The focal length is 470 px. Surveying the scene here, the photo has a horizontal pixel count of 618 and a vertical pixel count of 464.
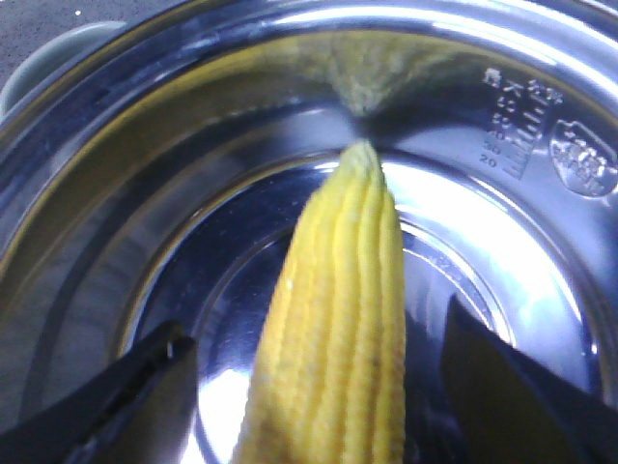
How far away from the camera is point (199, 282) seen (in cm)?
21.7

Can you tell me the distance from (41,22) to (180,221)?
0.968 ft

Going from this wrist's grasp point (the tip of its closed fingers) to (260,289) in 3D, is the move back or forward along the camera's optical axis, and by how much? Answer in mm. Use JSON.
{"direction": "forward", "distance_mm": 103}

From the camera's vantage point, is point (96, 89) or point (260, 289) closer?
point (96, 89)

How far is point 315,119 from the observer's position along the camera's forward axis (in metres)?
0.20

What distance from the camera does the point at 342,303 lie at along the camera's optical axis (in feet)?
0.39

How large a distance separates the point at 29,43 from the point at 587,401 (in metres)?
0.45

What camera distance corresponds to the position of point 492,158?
0.617ft

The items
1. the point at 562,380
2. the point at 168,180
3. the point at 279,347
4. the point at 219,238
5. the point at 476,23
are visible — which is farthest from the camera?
the point at 219,238

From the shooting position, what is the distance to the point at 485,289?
0.666 feet

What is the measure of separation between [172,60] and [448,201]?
0.414 feet

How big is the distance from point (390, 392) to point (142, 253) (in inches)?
5.18

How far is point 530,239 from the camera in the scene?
193 millimetres

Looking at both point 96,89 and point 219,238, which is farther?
point 219,238

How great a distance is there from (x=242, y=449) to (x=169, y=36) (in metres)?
0.13

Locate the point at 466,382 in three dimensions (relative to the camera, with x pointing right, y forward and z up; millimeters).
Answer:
(31, 93, -31)

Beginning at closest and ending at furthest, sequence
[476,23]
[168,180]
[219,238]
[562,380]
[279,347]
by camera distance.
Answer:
[562,380] → [279,347] → [476,23] → [168,180] → [219,238]

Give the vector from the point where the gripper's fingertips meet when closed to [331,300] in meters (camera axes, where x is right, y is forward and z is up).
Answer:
(0.004, 0.003, 0.012)

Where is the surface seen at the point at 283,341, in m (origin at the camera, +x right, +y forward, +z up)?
(-0.006, 0.118, -0.030)

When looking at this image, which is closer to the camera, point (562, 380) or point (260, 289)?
point (562, 380)

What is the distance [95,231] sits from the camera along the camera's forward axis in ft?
0.60

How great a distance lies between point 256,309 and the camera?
215 millimetres

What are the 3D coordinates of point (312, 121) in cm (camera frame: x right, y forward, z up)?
(0.3, 20.4, 4.3)

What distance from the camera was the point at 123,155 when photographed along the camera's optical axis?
0.583ft

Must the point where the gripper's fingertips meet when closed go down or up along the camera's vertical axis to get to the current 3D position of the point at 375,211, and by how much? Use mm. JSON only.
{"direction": "up", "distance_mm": 35}

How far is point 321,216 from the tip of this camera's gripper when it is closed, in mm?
40

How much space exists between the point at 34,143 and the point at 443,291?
0.17m
